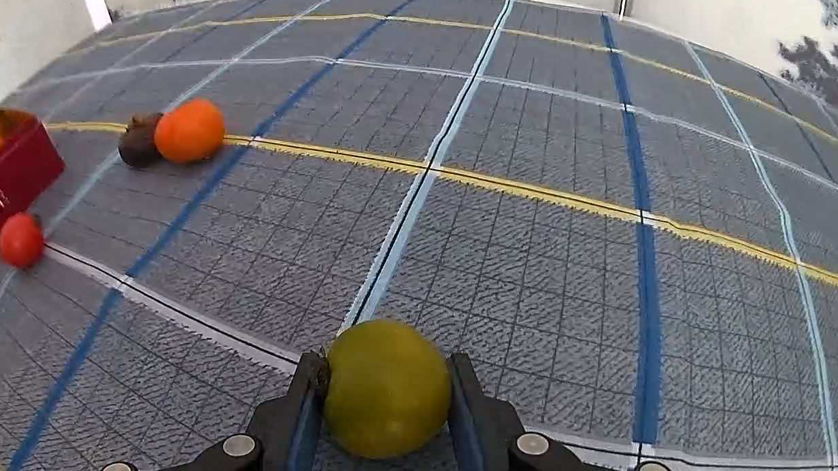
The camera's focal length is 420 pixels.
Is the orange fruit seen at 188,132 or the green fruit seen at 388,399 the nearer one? the green fruit
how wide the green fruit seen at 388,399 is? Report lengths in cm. 3.1 centimetres
